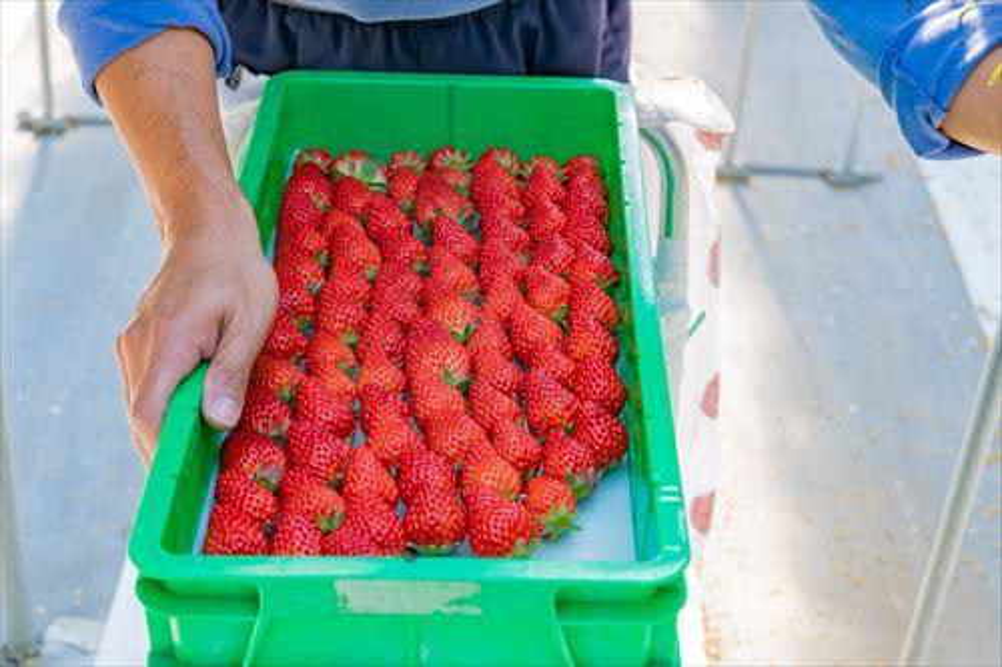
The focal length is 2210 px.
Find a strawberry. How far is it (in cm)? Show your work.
Position in the image: (499, 525)
Endpoints: (467, 499), (530, 551)
Span in the image = √((530 - 467)² + (551 - 499)²) = 82 px
Real span ≈ 5.2 cm
Distance from the camera = focal length × real span / span in the image = 2210 × 5.2 / 82 = 140.1 cm
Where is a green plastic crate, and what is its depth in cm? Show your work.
Position in the image: (429, 585)
Endpoints: (373, 661), (514, 81)
Span in the image = √((514 - 373)² + (661 - 81)²) = 597 px
Real span ≈ 35.8 cm
Distance from the camera = focal length × real span / span in the image = 2210 × 35.8 / 597 = 132.5 cm
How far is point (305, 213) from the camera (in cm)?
170.6
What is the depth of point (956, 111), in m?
1.427
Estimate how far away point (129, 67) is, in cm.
157.6
